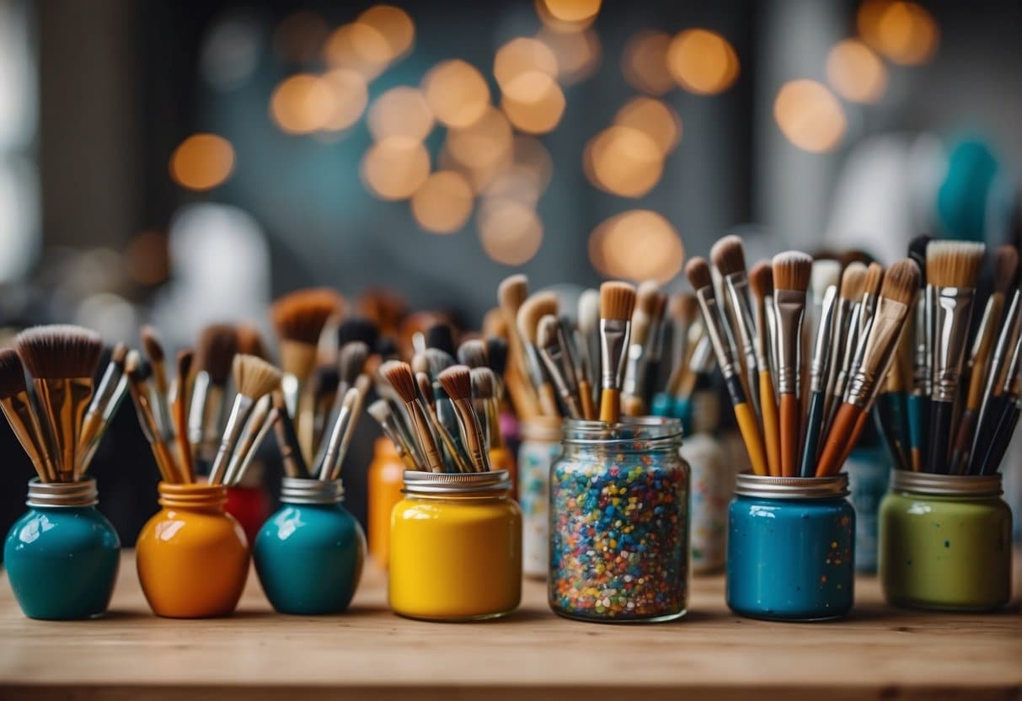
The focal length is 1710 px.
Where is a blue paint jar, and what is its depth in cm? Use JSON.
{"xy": [791, 548], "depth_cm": 86.7}
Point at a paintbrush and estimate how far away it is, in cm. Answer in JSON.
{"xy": [949, 335], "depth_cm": 89.6}
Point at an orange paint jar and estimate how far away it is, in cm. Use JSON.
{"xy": [192, 553], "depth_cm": 86.8}
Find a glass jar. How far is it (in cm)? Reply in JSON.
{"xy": [619, 521], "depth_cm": 86.0}
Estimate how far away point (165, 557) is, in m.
0.869
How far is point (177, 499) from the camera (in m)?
0.880
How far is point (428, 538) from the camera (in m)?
0.866
